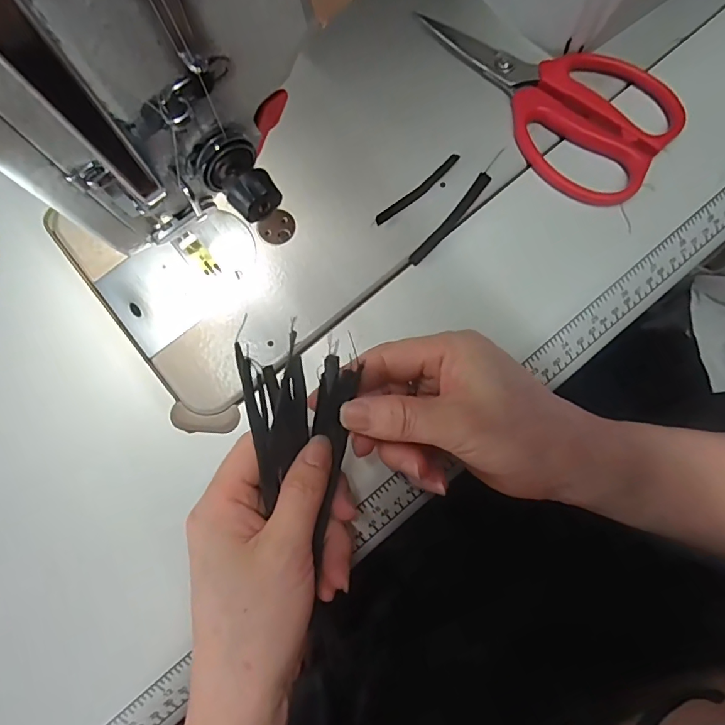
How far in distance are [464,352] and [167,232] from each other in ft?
0.478

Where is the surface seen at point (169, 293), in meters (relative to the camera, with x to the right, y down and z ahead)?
(-0.121, -0.044, 0.303)

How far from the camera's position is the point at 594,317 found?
0.298 meters

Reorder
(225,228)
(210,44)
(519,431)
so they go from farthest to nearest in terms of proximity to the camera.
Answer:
(225,228) → (519,431) → (210,44)

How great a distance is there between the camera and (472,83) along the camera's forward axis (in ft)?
1.044

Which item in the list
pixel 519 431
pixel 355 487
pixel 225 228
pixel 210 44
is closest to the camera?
pixel 210 44

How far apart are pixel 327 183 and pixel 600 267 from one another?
0.590ft

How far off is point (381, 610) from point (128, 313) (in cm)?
29.2

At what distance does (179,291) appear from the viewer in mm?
303

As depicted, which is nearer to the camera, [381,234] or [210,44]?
[210,44]

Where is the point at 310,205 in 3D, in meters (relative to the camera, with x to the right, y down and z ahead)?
(-0.033, -0.101, 0.310)

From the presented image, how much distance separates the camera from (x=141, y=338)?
299 millimetres

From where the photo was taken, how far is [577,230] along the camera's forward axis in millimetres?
299

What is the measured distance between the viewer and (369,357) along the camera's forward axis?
0.235 m

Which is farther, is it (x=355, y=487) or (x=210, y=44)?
(x=355, y=487)

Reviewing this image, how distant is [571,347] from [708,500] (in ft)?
0.352

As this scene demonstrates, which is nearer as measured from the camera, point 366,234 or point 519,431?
point 519,431

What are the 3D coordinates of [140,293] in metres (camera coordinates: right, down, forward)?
(-0.140, -0.044, 0.303)

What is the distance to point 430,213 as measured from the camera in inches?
11.96

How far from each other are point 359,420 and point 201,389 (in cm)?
12.0

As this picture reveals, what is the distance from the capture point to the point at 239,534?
0.675 ft

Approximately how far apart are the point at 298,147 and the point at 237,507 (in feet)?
0.746

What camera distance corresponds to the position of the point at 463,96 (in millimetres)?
317
